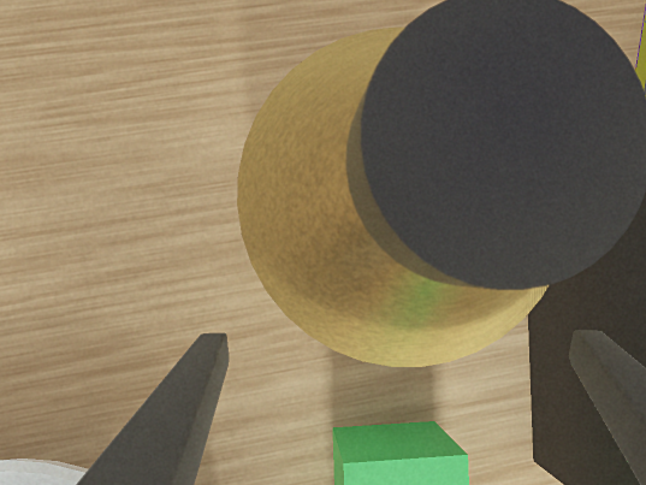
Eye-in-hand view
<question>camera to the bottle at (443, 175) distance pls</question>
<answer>5.5 centimetres</answer>
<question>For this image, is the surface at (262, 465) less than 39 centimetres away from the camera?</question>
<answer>Yes</answer>
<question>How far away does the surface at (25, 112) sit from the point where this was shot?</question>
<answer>19.7 centimetres</answer>
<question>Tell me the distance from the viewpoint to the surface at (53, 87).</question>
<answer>19.8 centimetres</answer>
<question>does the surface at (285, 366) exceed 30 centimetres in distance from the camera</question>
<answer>No</answer>
